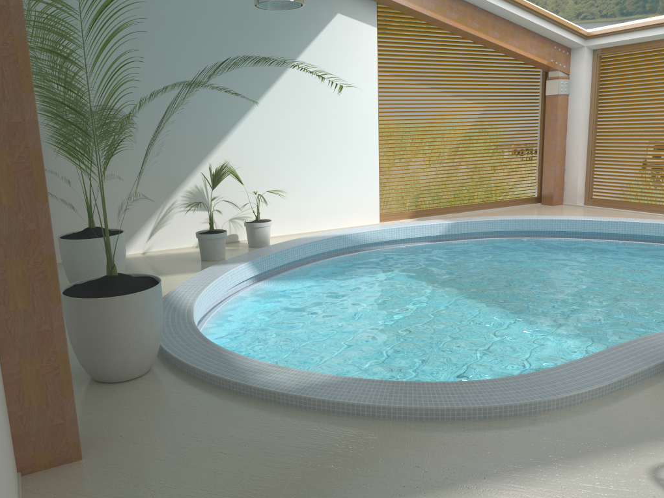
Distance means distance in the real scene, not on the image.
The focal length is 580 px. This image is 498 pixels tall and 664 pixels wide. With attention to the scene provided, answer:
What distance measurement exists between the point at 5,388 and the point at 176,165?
5.80 metres

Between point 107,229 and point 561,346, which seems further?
point 561,346

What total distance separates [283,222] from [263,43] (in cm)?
272

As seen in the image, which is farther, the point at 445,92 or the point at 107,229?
the point at 445,92

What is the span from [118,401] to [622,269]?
6535mm

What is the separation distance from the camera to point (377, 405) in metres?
3.37

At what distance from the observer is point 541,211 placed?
1109 cm

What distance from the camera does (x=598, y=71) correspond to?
436 inches

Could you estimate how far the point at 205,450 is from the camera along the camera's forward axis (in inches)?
122

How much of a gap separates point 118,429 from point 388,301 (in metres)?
3.73

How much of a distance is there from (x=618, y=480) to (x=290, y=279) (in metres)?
5.27

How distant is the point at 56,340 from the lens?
2879mm

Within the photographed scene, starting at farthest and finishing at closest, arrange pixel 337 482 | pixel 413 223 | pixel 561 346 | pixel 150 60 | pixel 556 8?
pixel 556 8
pixel 413 223
pixel 150 60
pixel 561 346
pixel 337 482

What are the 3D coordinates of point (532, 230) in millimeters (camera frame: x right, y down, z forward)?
(3407, -320, 9794)

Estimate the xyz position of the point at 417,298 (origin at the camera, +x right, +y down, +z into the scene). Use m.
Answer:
(0.98, 0.56, 6.59)

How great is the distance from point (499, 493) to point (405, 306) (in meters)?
3.68

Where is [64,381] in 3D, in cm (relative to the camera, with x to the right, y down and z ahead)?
(-136, 67, 293)

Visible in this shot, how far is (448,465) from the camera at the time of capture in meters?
2.88

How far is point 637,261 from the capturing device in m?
8.00

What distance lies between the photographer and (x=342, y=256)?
349 inches

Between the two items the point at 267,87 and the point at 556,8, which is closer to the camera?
the point at 267,87

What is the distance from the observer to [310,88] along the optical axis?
29.7 feet

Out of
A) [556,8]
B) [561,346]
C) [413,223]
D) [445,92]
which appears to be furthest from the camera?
[556,8]
